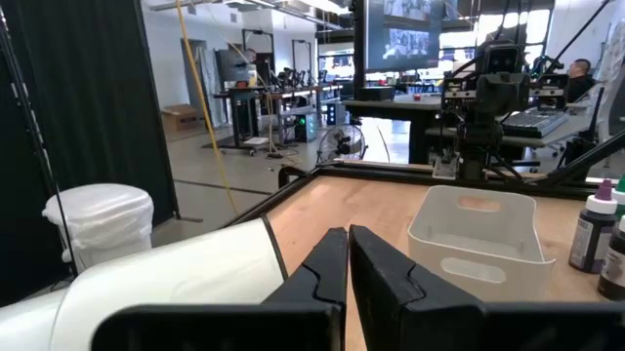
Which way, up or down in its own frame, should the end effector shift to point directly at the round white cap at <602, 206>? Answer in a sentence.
For pointing at the round white cap at <602, 206>, the required vertical shift in the gripper frame is down.
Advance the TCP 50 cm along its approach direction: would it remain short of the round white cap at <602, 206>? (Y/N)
N
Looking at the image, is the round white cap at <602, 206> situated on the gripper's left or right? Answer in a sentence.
To grasp the round white cap at <602, 206>, the jaws have to slide right.
